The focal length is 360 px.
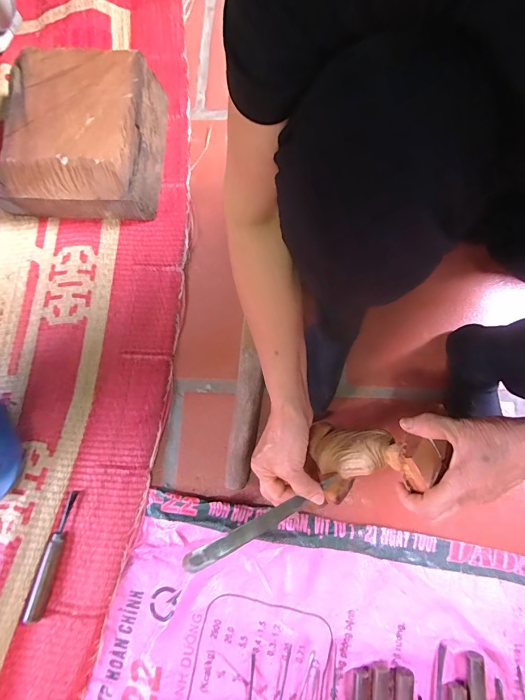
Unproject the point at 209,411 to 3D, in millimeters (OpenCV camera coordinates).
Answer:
(-83, 97, 568)

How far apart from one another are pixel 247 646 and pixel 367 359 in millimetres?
420

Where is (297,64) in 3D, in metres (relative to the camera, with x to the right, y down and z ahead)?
(0.017, -0.136, 0.172)

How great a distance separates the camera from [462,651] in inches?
17.80

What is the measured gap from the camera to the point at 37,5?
0.758 meters

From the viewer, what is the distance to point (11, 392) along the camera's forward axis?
0.575 metres

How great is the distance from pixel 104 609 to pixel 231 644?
0.174 meters

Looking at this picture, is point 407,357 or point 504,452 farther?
point 407,357

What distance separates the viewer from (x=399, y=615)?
1.544 ft

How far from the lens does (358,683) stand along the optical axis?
45.1 centimetres

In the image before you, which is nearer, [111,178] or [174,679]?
[174,679]

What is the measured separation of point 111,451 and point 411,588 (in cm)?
45.6

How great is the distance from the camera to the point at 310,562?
1.575 ft

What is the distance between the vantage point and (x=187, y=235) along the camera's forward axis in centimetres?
62.3

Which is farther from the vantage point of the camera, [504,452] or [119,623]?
[119,623]

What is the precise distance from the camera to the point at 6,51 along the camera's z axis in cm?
72.1

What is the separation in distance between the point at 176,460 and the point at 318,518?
0.220m

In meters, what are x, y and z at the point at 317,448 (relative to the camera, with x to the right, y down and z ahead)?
(0.068, 0.123, 0.449)

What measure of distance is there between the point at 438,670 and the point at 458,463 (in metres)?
0.320

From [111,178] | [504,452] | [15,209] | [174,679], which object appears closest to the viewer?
[504,452]

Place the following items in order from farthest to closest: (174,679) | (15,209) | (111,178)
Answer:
(15,209)
(111,178)
(174,679)

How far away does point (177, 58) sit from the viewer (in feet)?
2.339

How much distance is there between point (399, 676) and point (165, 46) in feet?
3.599
